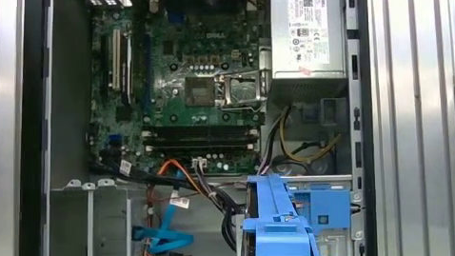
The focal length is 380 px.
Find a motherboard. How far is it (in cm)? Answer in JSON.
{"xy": [176, 94], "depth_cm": 54.1}
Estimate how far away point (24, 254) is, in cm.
37.1
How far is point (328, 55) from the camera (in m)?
0.40
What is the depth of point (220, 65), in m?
0.54
